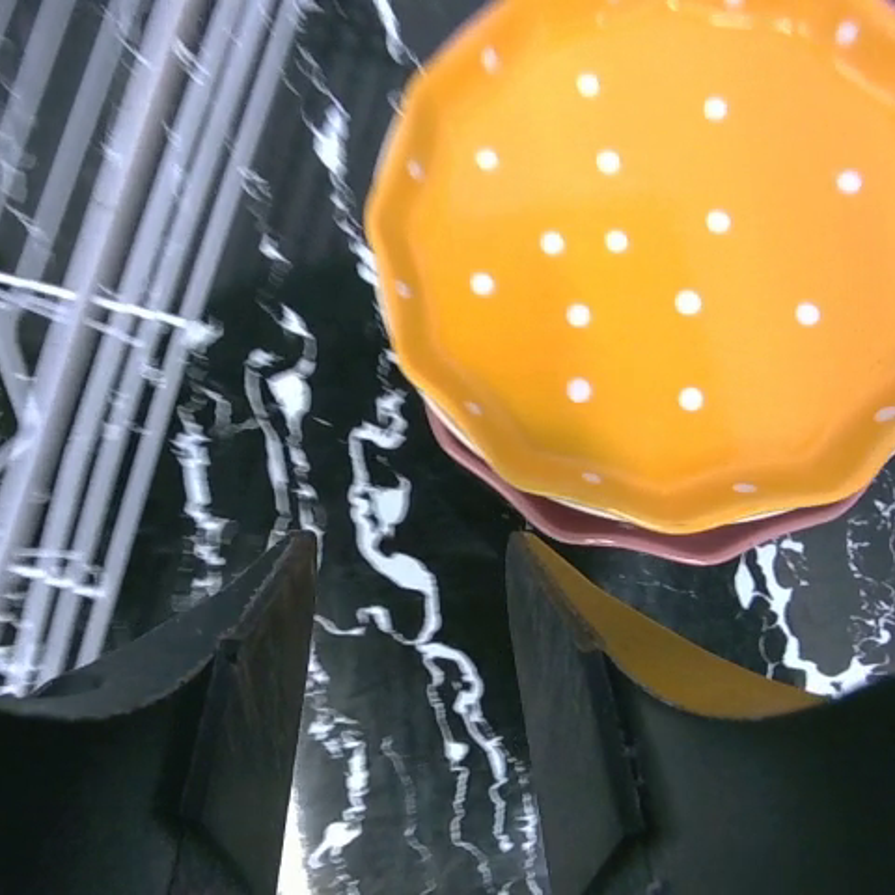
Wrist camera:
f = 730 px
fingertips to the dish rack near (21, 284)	26.3 centimetres
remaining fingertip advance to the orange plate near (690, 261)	12.2 centimetres
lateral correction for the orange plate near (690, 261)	9.3 centimetres to the right
